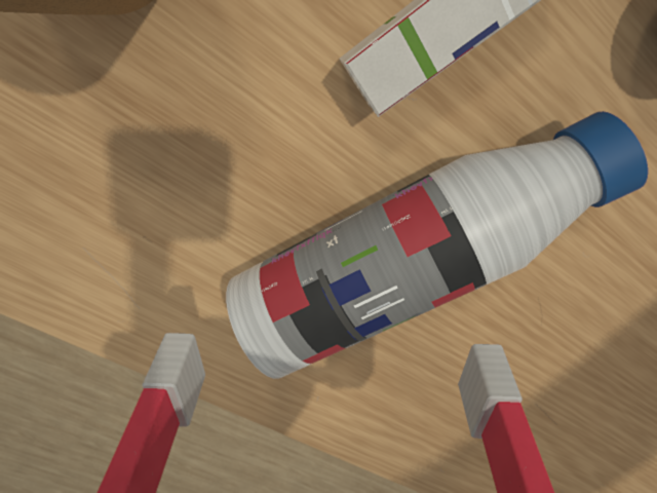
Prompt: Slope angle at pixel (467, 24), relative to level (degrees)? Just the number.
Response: 0

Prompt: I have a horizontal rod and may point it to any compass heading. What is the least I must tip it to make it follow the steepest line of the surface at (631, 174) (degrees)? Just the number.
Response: 4

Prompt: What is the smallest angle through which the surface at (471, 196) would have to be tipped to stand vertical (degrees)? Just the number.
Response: 39

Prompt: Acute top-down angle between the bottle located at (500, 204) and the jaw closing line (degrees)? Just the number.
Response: 30

